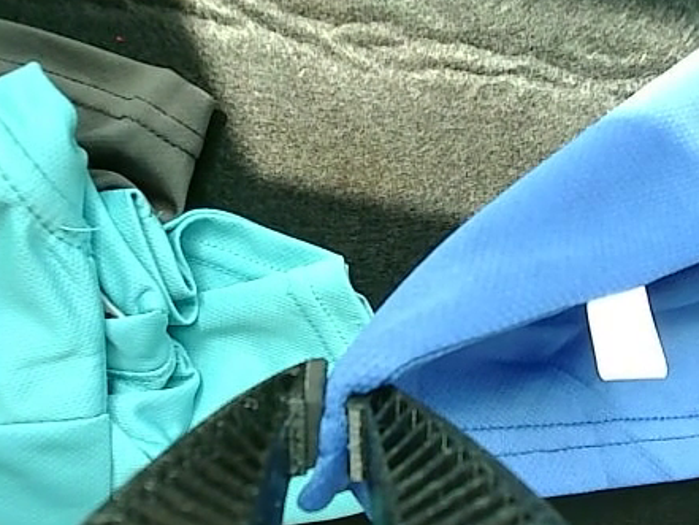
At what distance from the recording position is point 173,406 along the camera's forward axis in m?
0.223

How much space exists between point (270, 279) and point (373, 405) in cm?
9.9

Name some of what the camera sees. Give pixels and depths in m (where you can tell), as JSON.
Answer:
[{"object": "blue shirt", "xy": [696, 186]}, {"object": "crumpled teal shirt", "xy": [15, 378], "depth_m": 0.202}]

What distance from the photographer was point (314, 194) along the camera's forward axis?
0.223 m

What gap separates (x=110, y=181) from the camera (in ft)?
0.676

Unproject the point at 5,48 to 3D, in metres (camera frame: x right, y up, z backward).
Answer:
(-0.097, 0.061, -0.212)

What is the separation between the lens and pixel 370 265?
0.226 m

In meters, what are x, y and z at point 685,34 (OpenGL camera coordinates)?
(0.096, 0.065, -0.203)

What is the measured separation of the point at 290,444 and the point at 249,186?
119 mm

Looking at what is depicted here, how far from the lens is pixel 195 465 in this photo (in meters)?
0.103

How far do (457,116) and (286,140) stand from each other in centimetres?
5.2

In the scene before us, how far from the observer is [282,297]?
0.717 feet

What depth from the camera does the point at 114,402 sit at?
21.4 centimetres

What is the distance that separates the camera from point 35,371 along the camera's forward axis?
0.202 m

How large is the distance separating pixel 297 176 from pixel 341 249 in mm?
26
